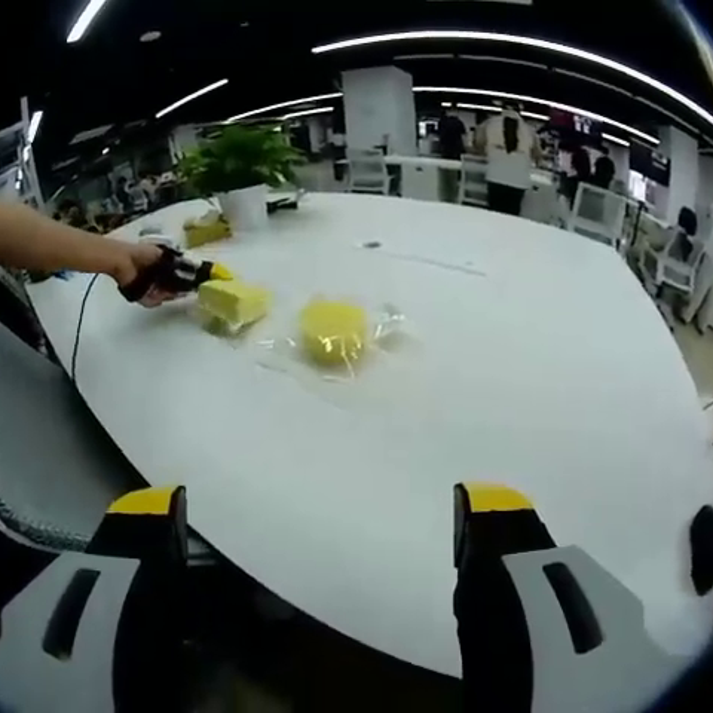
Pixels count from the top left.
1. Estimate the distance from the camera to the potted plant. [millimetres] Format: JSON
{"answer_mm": 726}
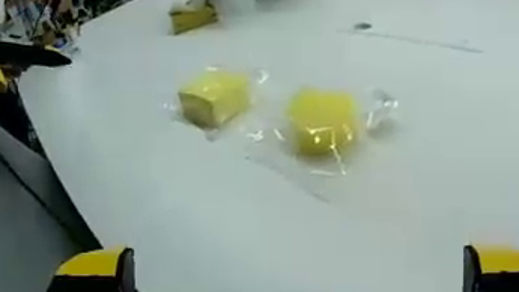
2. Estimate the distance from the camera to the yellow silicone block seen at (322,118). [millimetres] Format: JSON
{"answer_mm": 329}
